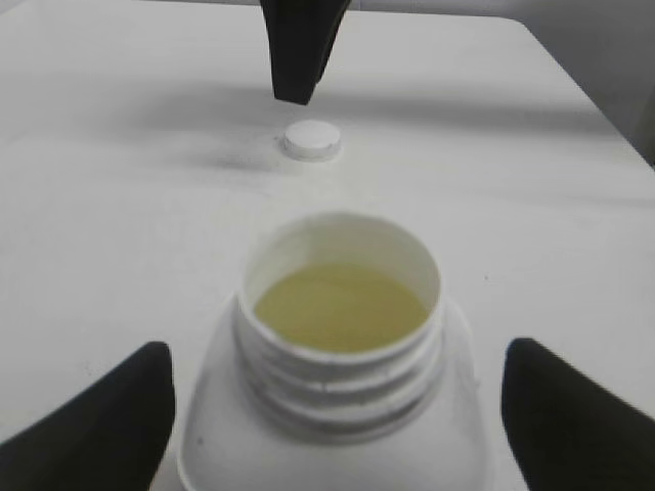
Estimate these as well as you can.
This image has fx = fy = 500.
<question>Nearer to camera: the surface at (370,157), or the surface at (557,38)?</question>
<answer>surface at (370,157)</answer>
<question>Compute the depth of the surface at (487,163) in camera coordinates. Use cm. Digits only.</question>
<answer>31.1</answer>
<question>Checking: how far is the surface at (397,183) from the surface at (487,163) in cm? Digits only.</question>
<answer>6.6</answer>
<question>How far into the scene is the surface at (448,168), counting from the camera in cm? Digits only.</question>
<answer>30.2</answer>
<question>From this vantage point, how far off is the surface at (468,164) in cm? Digits only.</question>
<answer>30.8</answer>
